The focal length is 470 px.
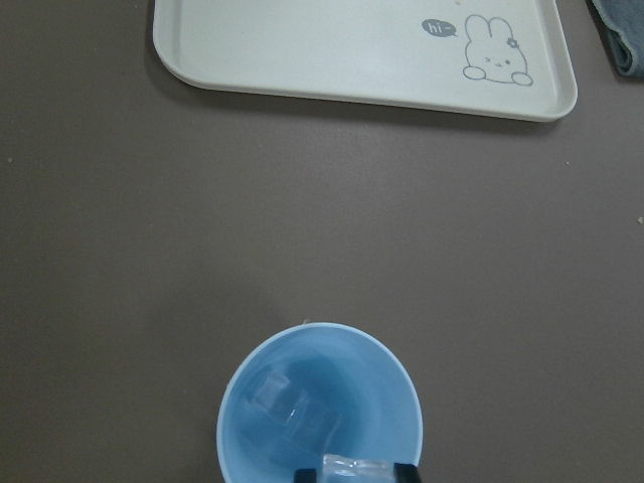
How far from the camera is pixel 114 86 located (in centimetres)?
27.9

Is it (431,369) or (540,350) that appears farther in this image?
(540,350)

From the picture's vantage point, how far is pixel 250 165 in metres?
0.285

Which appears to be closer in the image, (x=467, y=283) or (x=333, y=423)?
(x=333, y=423)

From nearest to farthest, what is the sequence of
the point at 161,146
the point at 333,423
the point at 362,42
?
the point at 333,423 < the point at 161,146 < the point at 362,42

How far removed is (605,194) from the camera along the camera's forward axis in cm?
34.6

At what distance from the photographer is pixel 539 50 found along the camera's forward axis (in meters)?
0.374

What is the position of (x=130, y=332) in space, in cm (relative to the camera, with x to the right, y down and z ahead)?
(-9.9, 4.5, 24.0)

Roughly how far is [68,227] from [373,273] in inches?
6.74

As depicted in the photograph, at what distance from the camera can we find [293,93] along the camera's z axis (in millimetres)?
301

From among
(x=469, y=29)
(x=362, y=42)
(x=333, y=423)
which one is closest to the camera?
(x=333, y=423)

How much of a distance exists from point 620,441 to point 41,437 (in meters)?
0.324

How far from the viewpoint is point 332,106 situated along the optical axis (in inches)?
12.28

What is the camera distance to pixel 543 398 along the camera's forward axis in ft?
0.929

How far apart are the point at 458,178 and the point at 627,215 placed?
0.137 meters

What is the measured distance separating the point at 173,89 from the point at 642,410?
0.359 meters

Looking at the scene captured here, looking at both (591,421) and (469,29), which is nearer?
(591,421)

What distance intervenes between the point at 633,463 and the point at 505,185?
191 millimetres

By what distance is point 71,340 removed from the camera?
0.233 m

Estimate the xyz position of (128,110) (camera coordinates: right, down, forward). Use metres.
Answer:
(-0.115, -0.079, 0.277)

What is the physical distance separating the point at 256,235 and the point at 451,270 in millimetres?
124

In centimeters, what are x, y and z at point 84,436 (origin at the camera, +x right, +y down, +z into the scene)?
(-11.3, 9.1, 22.2)

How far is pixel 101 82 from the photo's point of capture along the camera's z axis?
0.278 metres
